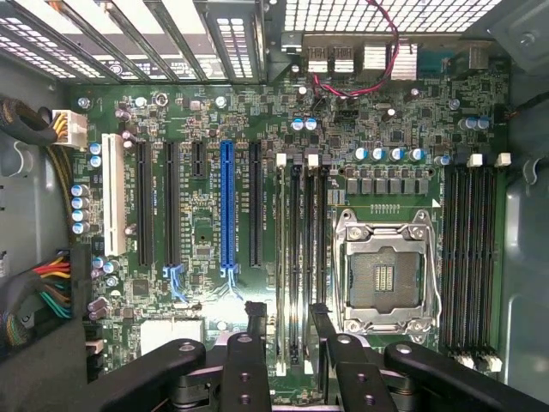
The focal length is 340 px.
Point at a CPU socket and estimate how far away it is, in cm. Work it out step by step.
Position in the image: (388, 295)
Opposite edges: (387, 223), (387, 333)
Size in the image = 333 - 223 = 110 px
Physical size ≈ 8.3 cm
Distance from the camera = focal length * physical size / size in the image = 340 * 8.3 / 110 = 25.7 cm
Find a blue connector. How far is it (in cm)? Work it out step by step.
Position in the image: (229, 268)
Opposite edges: (229, 141), (229, 282)
Size in the image = 282 - 141 = 141 px
Physical size ≈ 10.5 cm
Distance from the camera = focal length * physical size / size in the image = 340 * 10.5 / 141 = 25.3 cm
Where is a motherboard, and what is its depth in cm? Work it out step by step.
Position in the image: (283, 195)
Opposite edges: (92, 251), (502, 225)
Size in the image = sqrt((502 - 92)^2 + (251 - 225)^2) = 411 px
Physical size ≈ 30.8 cm
Distance from the camera = focal length * physical size / size in the image = 340 * 30.8 / 411 = 25.5 cm
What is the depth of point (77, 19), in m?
0.155
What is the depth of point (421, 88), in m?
0.248
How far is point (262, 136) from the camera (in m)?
0.250
